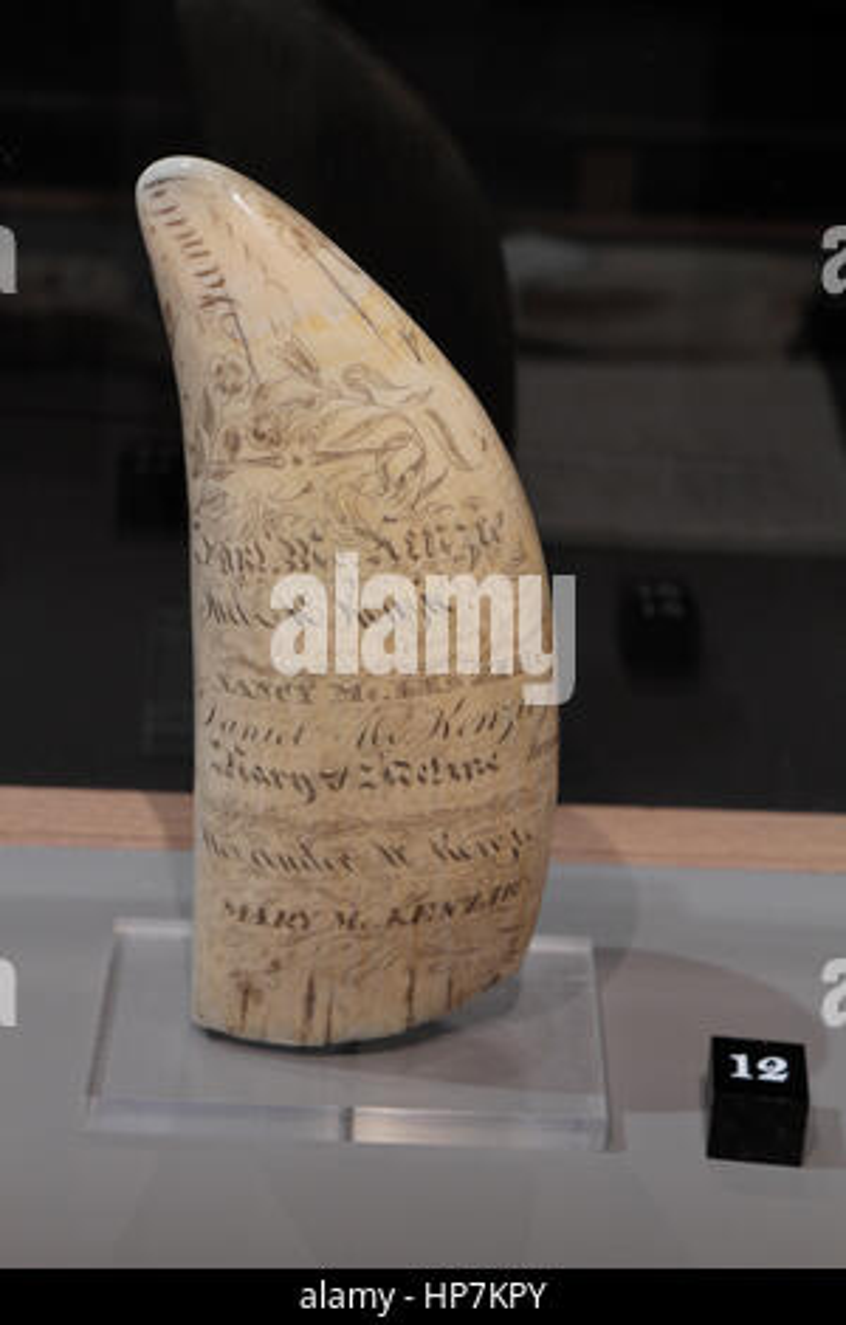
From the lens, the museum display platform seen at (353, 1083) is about 63.4 cm away.
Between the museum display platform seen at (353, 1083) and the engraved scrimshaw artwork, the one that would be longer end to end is the engraved scrimshaw artwork.
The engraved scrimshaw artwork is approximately 6.2 cm in width.
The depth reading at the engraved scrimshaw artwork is 61.3 cm.
